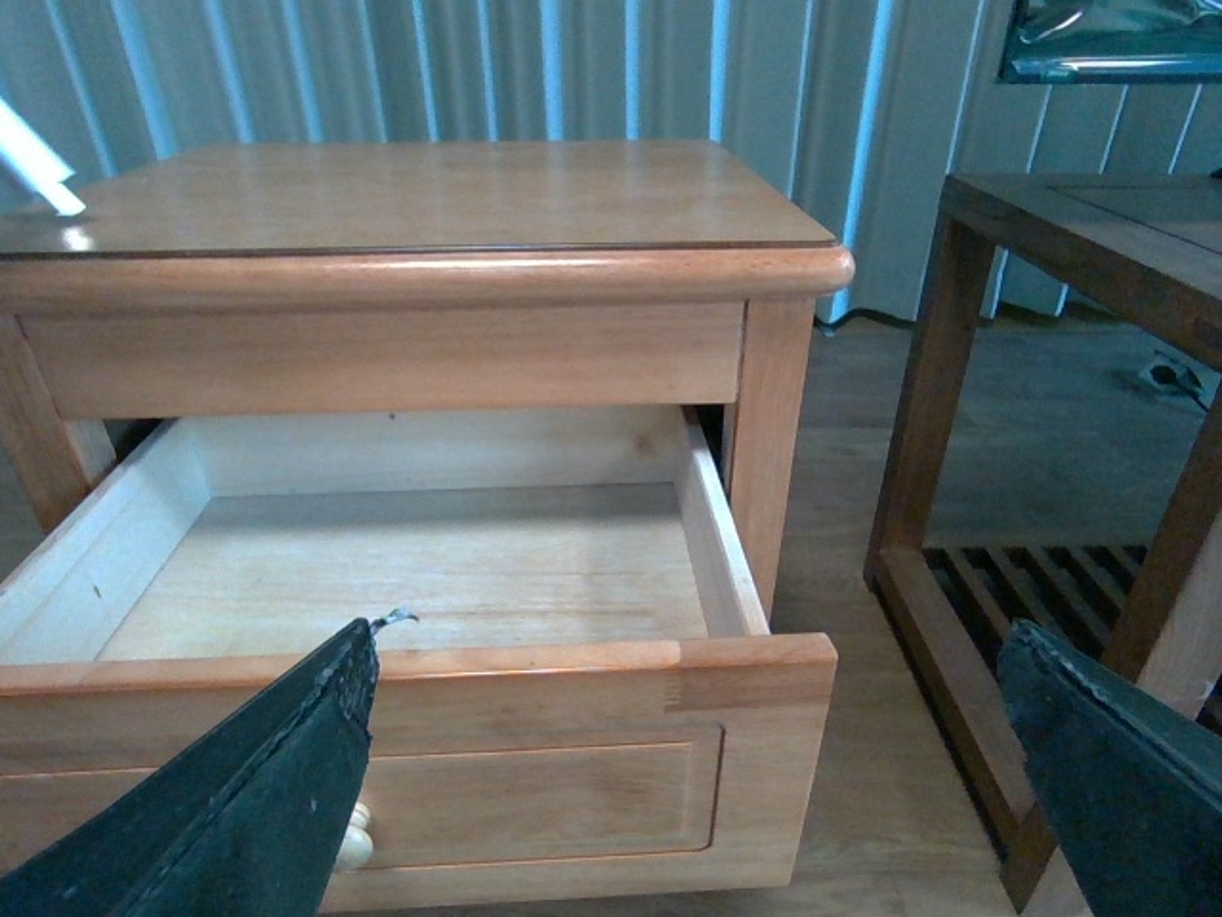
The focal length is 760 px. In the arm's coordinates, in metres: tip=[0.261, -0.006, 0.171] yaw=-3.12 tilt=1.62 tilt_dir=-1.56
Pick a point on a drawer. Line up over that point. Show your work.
Drawer: at (422, 575)
Spot straight below the gripper: below the image
Error right in the image: about -0.128 m
Error up in the image: about 0.309 m
Image right, in the arm's axes = (cos(yaw), sin(yaw)) = (cos(-3.12), sin(-3.12)) = (-1.000, -0.022)
Image up, in the arm's axes = (-sin(yaw), cos(yaw)) = (0.022, -1.000)
Move = error right * image right + error up * image up = -0.128 * (-1.000, -0.022) + 0.309 * (0.022, -1.000) = (0.135, -0.306) m
New position = tip + move = (0.261, -0.006) + (0.135, -0.306) = (0.396, -0.312) m
Distance to move = sqrt(0.135^2 + (-0.306)^2) = 0.334 m
Lined up before the move (within 0.02 m)? 0.334 >= 0.02, so no
